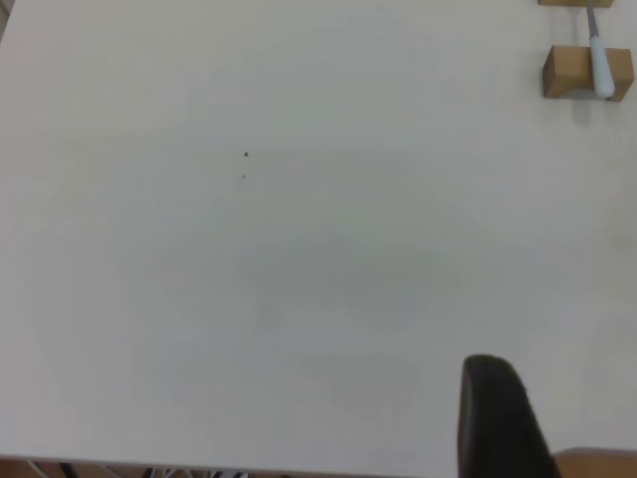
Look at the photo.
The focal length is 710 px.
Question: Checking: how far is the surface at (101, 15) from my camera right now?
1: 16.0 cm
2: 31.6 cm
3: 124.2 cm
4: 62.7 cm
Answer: 4

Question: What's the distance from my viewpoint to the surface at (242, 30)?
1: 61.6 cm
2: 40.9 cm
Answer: 1

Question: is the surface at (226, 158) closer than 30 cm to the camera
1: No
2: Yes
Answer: 1

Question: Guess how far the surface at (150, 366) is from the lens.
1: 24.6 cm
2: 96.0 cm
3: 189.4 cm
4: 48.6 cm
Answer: 4

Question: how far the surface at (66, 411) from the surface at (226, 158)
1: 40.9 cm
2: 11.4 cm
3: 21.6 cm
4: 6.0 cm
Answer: 3

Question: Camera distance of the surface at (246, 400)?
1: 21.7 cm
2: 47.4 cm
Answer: 2

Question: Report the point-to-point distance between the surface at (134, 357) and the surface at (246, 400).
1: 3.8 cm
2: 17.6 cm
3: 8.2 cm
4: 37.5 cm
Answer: 3

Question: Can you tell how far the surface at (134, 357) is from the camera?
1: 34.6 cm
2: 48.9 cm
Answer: 2

